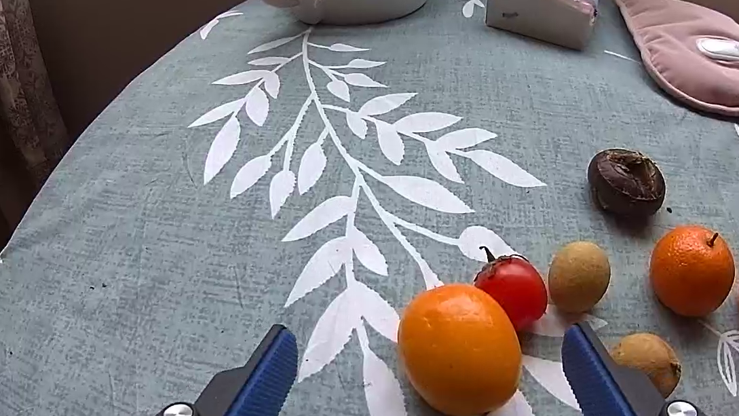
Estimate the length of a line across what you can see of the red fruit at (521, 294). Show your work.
True size ~ 2.9 cm
Opposite edges: (487, 258), (541, 315)
Size in the image = sqrt((541 - 487)**2 + (315 - 258)**2) = 79 px
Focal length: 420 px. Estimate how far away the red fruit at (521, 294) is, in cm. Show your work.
Distance = focal length * true size / size in the image = 420 * 2.9 / 79 = 15.4 cm
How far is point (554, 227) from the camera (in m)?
0.189
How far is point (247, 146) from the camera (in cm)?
21.5
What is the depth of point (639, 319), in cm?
15.7
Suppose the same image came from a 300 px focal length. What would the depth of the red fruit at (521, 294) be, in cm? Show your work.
Distance = focal length * true size / size in the image = 300 * 2.9 / 79 = 11.0 cm
